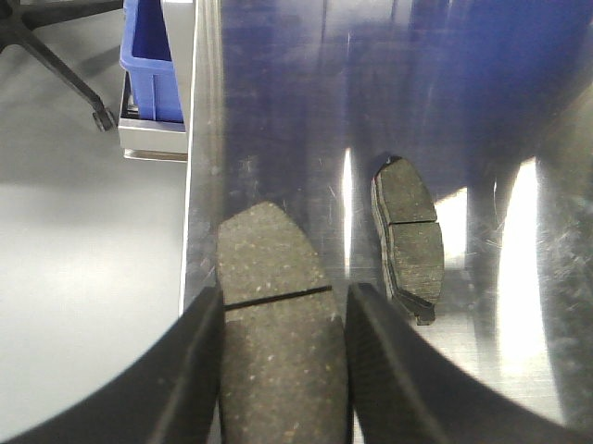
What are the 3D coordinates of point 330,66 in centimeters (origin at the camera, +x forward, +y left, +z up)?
(35.7, -3.5, 10.5)

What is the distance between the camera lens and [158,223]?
114.1 cm

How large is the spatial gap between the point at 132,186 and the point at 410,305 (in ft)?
3.337

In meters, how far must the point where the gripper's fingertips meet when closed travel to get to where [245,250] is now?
0.026

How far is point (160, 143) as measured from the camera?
87.8 cm

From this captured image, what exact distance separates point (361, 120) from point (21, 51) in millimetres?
1309

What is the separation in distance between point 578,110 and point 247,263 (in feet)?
1.138

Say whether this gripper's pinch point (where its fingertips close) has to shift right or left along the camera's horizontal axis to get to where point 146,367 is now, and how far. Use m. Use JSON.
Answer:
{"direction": "left", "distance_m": 0.024}

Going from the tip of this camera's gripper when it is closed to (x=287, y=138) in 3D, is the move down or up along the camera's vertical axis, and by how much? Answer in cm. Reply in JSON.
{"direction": "up", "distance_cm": 7.5}

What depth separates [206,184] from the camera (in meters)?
0.306

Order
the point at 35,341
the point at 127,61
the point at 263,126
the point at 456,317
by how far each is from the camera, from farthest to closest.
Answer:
the point at 35,341, the point at 127,61, the point at 263,126, the point at 456,317

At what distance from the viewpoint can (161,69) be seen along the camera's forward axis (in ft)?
2.301

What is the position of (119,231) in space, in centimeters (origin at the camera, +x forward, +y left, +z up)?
(112.2, 40.1, -7.3)

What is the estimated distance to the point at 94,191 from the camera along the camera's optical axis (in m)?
1.161

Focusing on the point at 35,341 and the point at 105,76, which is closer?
the point at 35,341

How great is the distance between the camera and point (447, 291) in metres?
0.283

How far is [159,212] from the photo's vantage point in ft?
3.781

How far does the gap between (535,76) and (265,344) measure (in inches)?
14.22

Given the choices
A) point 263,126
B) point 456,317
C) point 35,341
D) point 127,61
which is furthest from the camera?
point 35,341

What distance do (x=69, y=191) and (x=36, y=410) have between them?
0.496m

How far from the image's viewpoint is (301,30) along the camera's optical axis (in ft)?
1.218

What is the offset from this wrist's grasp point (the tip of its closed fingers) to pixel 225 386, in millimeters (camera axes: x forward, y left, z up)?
(1, 16, -18)

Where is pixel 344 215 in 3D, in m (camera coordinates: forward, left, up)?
(0.301, -0.039, -0.009)

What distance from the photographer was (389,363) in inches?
3.30

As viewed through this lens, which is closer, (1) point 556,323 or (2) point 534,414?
(2) point 534,414

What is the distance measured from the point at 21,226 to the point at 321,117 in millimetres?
1017
